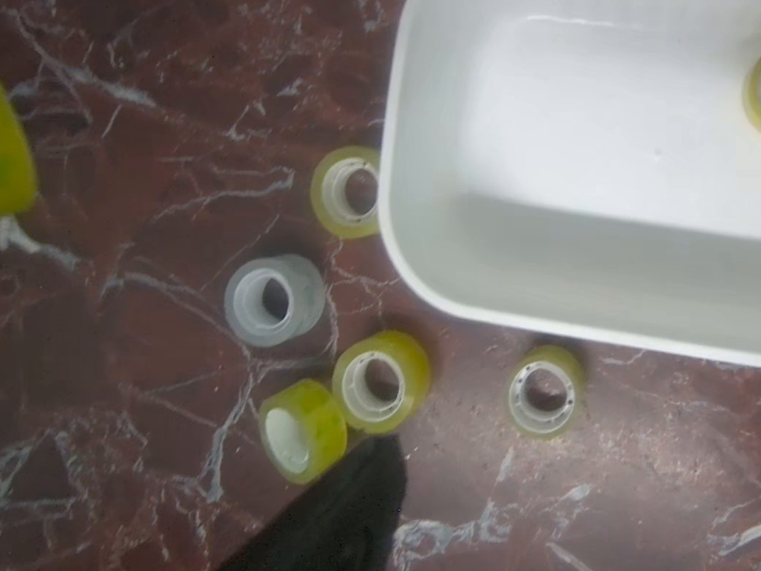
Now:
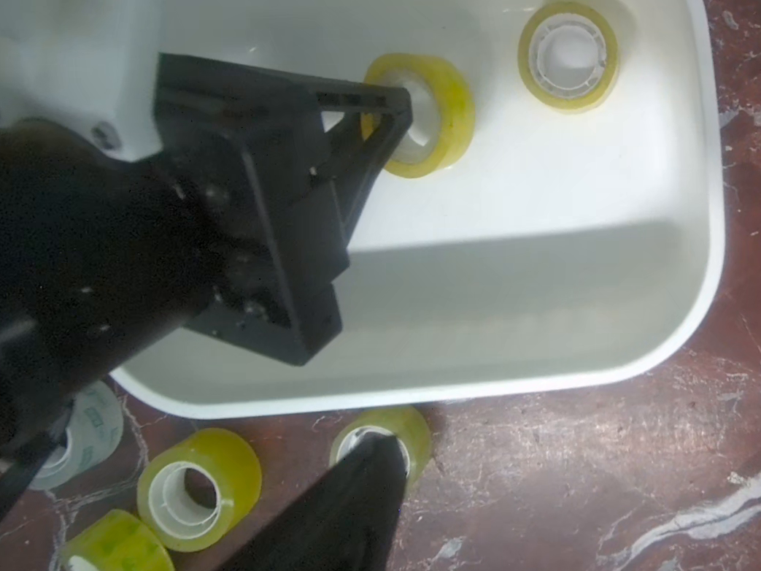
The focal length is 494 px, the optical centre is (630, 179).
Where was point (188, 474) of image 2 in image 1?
[372, 366]
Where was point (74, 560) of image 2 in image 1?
[274, 412]
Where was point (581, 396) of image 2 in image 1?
[725, 385]
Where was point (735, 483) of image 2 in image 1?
out of view
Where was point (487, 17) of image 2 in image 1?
[718, 40]
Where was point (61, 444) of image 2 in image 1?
[274, 311]
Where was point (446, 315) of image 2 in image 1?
[631, 284]
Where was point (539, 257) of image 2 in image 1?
[719, 254]
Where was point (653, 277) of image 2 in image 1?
out of view
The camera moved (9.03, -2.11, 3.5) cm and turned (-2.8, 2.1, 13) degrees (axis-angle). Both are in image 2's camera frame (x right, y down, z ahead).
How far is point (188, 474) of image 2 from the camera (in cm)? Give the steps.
Same point in image 1: (372, 366)
Lens distortion: small, but non-square pixels can throw off triangulation
Depth ≈ 25.3 cm
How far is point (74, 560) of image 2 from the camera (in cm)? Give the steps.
Same point in image 1: (274, 412)
Lens distortion: small, but non-square pixels can throw off triangulation
Depth ≈ 23.0 cm
